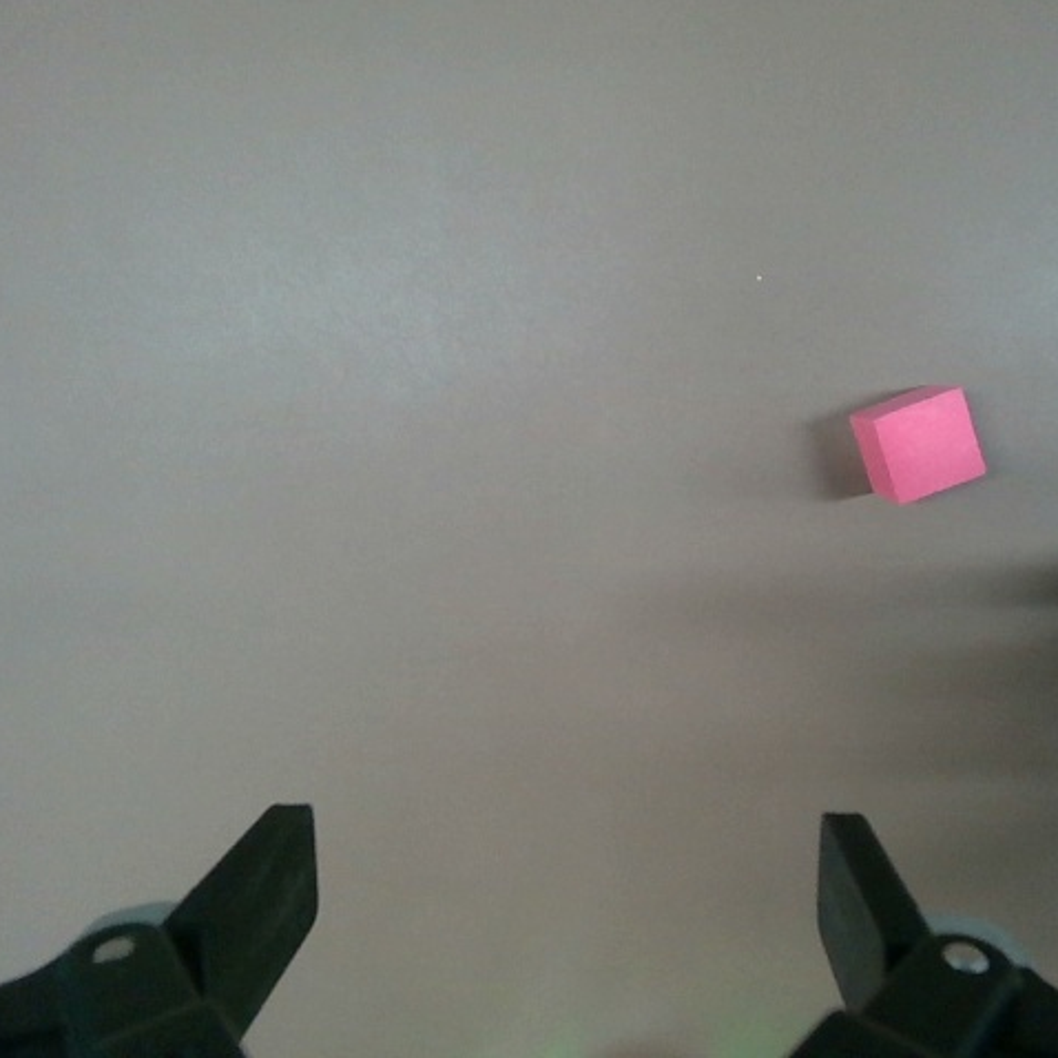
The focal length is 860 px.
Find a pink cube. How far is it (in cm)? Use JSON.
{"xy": [917, 439], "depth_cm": 54.6}
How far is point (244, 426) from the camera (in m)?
0.61
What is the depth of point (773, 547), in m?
0.62
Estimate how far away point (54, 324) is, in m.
0.60
